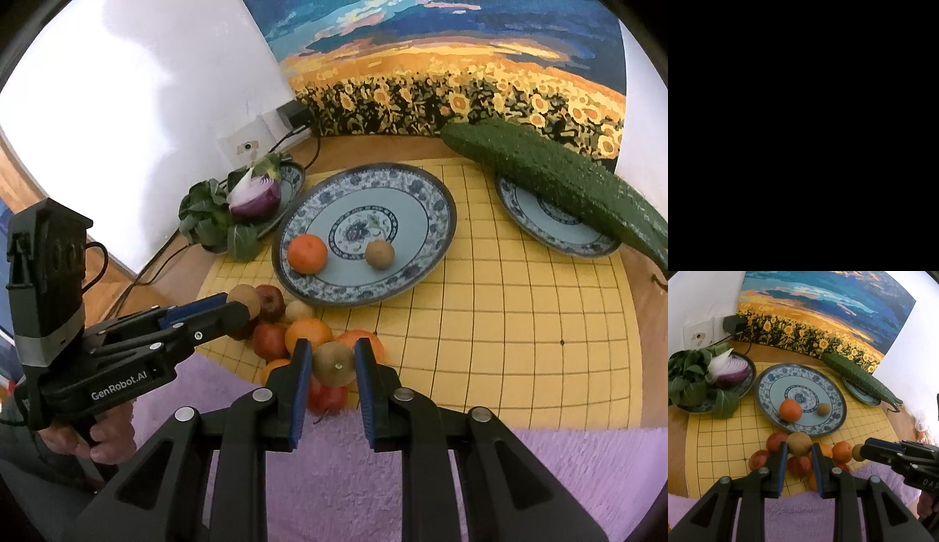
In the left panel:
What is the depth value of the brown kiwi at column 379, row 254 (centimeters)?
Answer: 19.5 cm
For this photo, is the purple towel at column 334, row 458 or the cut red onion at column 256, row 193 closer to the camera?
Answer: The purple towel
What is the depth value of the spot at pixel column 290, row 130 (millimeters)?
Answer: 385 mm
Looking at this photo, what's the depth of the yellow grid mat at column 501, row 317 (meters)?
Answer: 0.153 m
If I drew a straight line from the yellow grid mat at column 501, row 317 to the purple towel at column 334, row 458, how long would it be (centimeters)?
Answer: 15.0 cm
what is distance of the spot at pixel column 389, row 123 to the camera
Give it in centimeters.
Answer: 32.5 cm
